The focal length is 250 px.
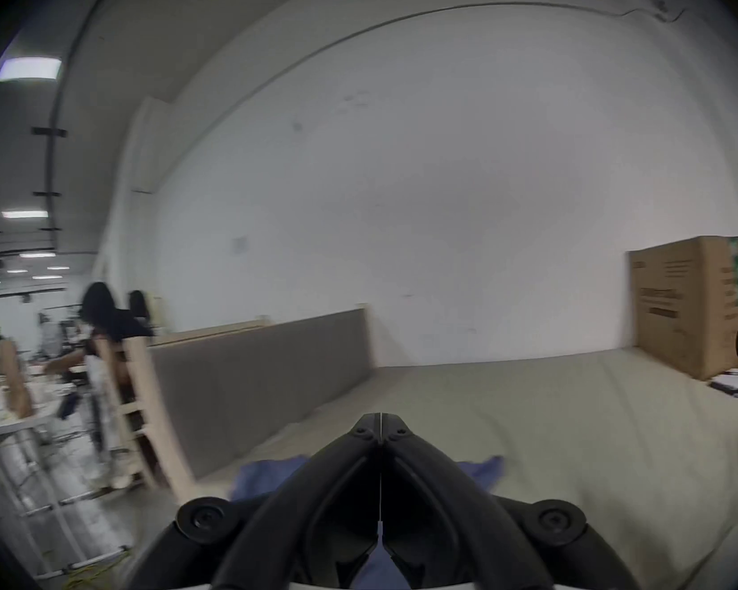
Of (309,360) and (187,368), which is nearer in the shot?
(187,368)

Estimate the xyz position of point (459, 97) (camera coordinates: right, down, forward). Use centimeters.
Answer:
(53.1, -122.1, 118.2)

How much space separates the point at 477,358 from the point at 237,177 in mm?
2382

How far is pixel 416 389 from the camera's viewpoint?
39.17 inches

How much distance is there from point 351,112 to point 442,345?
1.646 meters

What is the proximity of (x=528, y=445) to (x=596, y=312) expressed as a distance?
38.09 inches

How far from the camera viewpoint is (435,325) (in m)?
1.325

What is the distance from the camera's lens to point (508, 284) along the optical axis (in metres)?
1.153

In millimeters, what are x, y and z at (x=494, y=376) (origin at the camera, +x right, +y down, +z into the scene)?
(542, 350, 971)

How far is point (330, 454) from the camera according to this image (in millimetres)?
73

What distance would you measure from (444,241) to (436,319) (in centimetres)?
42.0

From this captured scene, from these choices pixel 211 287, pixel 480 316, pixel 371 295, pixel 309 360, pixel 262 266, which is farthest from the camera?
pixel 211 287

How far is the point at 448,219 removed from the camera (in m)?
1.269

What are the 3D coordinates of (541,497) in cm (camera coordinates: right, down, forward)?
(30.8, 36.5, 28.4)

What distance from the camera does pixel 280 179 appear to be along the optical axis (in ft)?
5.741

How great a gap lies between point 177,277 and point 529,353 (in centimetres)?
347.1

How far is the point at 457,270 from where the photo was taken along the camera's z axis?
4.146ft

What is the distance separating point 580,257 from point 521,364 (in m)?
0.634

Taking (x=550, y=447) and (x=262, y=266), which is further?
(x=262, y=266)

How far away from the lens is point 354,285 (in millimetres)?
1519

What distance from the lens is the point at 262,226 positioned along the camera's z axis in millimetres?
1831

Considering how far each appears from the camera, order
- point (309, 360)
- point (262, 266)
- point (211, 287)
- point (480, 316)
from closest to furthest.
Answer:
point (309, 360) → point (480, 316) → point (262, 266) → point (211, 287)

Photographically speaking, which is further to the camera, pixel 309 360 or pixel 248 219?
pixel 248 219
